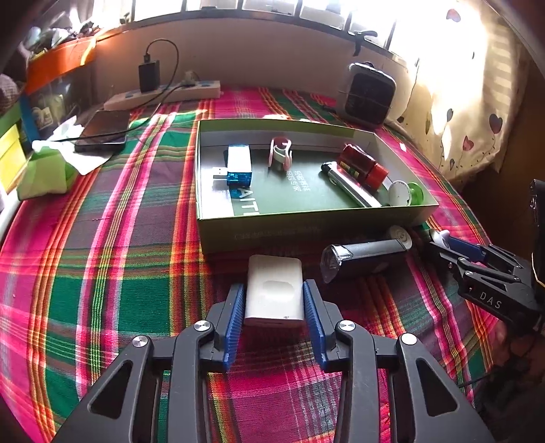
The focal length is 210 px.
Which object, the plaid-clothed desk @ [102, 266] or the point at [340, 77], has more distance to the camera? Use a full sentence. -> Of the plaid-clothed desk @ [102, 266] and the point at [340, 77], the camera is farther from the point at [340, 77].
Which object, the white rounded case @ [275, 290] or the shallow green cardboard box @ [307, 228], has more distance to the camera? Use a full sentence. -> Of the white rounded case @ [275, 290] and the shallow green cardboard box @ [307, 228], the camera is farther from the shallow green cardboard box.
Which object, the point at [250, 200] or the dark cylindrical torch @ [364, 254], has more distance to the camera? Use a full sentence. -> Of the point at [250, 200] and the dark cylindrical torch @ [364, 254], the camera is farther from the point at [250, 200].
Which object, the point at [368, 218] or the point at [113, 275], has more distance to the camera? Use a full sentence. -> Of the point at [368, 218] and the point at [113, 275], the camera is farther from the point at [368, 218].
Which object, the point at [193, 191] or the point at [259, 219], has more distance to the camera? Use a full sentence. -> Of the point at [193, 191] and the point at [259, 219], the camera is farther from the point at [193, 191].
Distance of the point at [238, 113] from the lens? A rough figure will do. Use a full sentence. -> In camera coordinates, the point at [238, 113] has a depth of 30 centimeters.
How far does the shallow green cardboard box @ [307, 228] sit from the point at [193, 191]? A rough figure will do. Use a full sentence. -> As the crow flies, the point at [193, 191] to the shallow green cardboard box @ [307, 228] is 10 centimeters.
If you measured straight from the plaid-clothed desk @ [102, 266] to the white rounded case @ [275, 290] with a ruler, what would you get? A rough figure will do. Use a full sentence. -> The actual distance between the plaid-clothed desk @ [102, 266] and the white rounded case @ [275, 290] is close to 13 centimeters.
